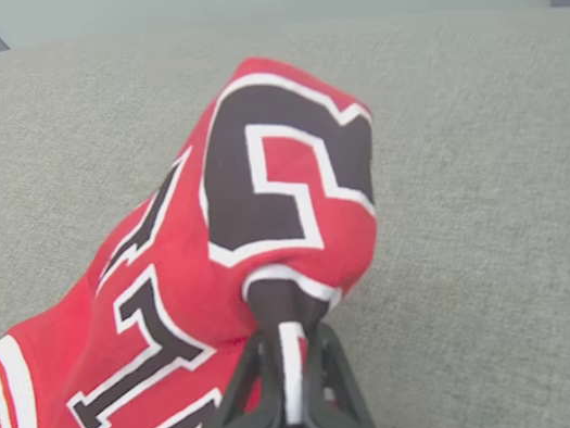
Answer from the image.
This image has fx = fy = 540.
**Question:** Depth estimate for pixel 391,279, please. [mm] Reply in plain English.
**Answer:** Estimated at 239 mm.

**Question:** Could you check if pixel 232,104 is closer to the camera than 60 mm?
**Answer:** Nope

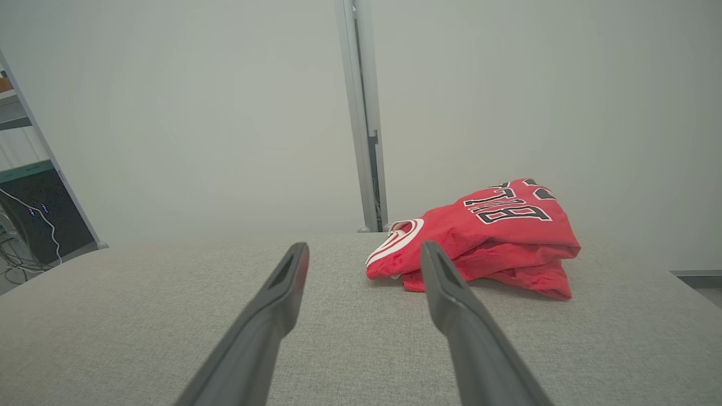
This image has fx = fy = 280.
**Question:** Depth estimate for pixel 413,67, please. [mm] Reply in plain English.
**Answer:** Estimated at 650 mm.

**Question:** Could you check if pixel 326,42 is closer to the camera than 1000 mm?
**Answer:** Yep

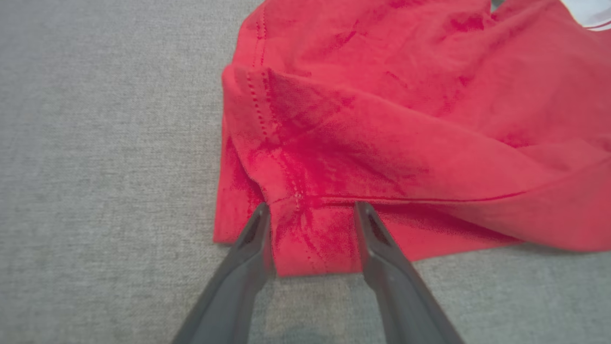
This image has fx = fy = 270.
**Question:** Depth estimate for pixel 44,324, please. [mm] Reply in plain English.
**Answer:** Estimated at 92 mm.

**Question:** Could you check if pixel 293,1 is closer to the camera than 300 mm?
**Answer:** Yep

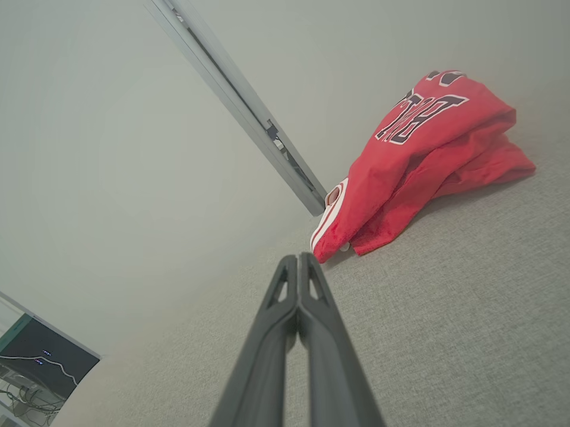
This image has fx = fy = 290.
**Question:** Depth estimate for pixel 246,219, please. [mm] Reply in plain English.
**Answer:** Estimated at 828 mm.

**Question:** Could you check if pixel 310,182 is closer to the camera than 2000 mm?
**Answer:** Yep

